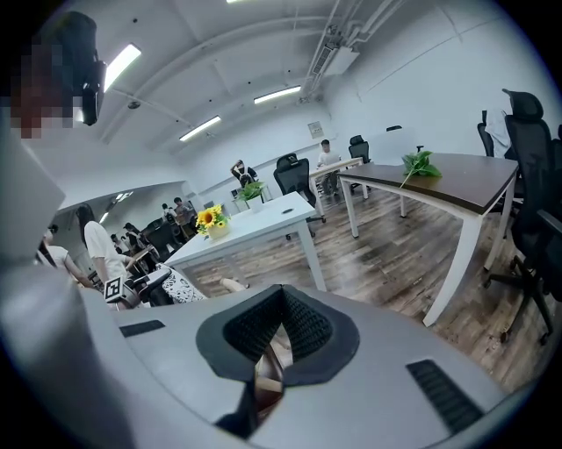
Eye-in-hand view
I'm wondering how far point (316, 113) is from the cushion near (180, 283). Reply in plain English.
Point (316, 113) lies at a distance from the cushion near (180, 283) of about 206.6in.
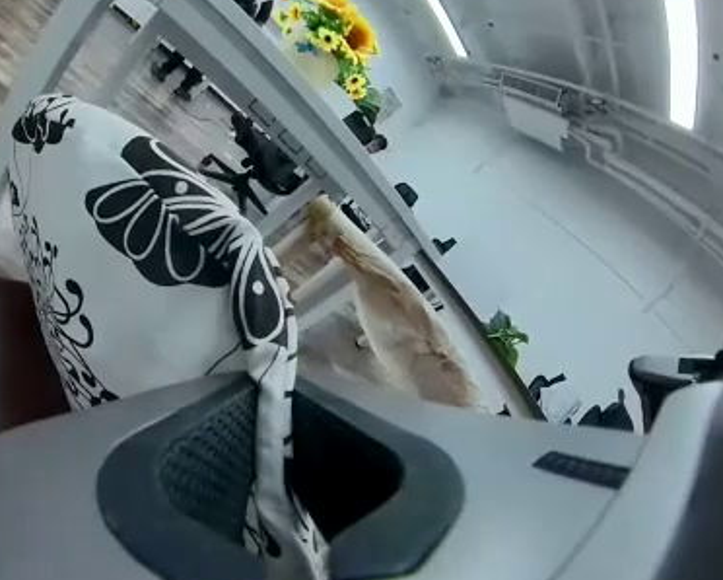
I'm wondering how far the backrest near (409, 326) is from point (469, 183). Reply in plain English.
The backrest near (409, 326) lies at a distance from point (469, 183) of about 155.1in.
